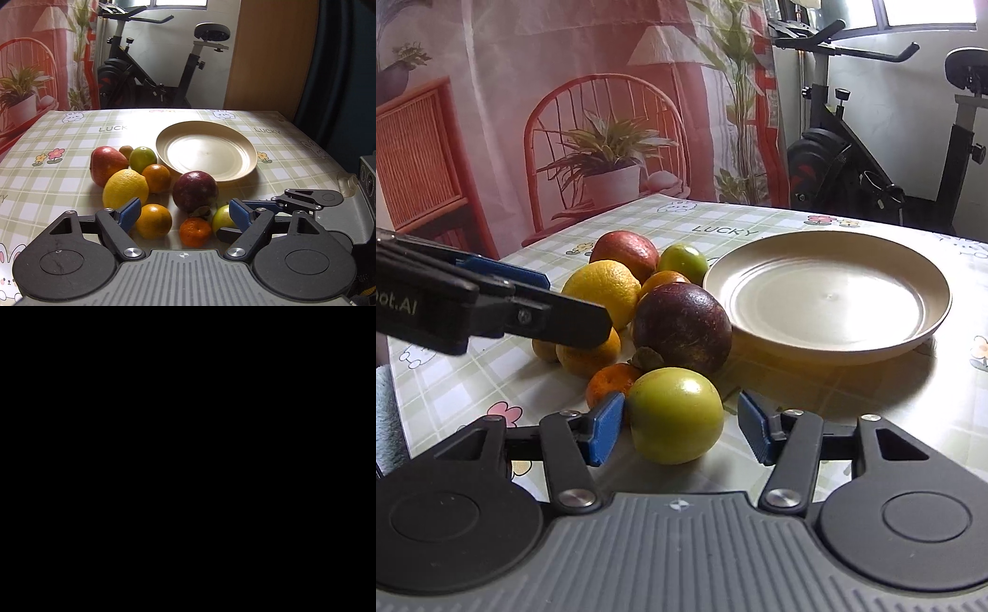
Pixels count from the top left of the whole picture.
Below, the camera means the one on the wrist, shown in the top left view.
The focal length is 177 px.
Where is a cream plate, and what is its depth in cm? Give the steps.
Location: (244, 162)
Edges: (156, 138), (257, 161)
Span in pixels = √((257 - 156)² + (161 - 138)²) = 104 px
Physical span ≈ 19.3 cm
Depth = focal length · physical span / span in pixels = 177 · 19.3 / 104 = 32.8 cm
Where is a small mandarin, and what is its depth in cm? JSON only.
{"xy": [195, 232], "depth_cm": 18.4}
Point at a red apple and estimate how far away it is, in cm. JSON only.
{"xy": [107, 165], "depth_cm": 22.3}
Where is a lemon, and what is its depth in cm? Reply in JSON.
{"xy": [126, 188], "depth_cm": 19.5}
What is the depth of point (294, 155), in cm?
38.1
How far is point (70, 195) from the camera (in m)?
0.231
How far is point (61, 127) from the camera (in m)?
0.388
